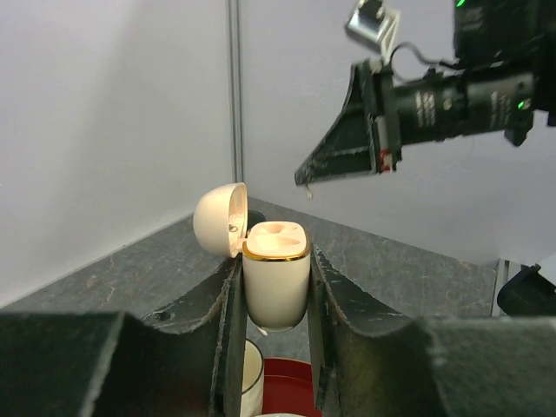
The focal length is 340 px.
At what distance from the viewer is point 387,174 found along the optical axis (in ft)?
2.65

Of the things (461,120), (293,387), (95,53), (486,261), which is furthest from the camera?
(486,261)

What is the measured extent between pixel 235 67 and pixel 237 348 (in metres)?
0.93

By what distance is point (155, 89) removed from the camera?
2.467 ft

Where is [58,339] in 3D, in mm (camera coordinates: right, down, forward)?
(-21, 12, 32)

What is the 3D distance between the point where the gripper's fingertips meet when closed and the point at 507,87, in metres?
0.25

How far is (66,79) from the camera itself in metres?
0.60

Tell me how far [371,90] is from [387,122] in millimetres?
31

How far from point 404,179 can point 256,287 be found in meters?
0.75

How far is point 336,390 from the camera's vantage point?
0.230 feet

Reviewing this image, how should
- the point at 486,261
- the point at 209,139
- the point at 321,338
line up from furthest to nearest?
the point at 209,139, the point at 486,261, the point at 321,338

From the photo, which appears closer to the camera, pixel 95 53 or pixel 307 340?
pixel 307 340

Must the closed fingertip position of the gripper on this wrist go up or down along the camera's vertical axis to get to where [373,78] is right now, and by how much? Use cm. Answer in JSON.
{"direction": "up", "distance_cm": 13.2}

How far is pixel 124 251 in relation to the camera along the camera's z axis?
2.429 feet

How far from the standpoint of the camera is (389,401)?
0.05m

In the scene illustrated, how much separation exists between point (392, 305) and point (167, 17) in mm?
746

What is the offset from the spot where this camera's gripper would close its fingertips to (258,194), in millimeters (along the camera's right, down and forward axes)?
(-74, -67, 899)

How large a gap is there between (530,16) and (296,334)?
47.5 centimetres

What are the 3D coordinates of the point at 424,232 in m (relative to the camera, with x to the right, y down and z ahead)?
(0.337, 0.054, 0.809)

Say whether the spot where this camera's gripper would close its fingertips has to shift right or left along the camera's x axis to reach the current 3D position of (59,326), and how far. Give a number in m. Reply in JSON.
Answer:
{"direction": "left", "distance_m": 0.020}

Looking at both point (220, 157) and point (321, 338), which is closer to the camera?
point (321, 338)

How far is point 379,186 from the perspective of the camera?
82.9 cm

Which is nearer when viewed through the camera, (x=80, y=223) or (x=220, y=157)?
(x=80, y=223)

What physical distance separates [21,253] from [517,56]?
2.528ft

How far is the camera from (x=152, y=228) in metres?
0.83

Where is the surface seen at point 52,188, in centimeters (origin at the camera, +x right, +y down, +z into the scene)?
(-43.0, -3.9, 62.9)

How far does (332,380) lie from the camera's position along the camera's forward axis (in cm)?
7.3
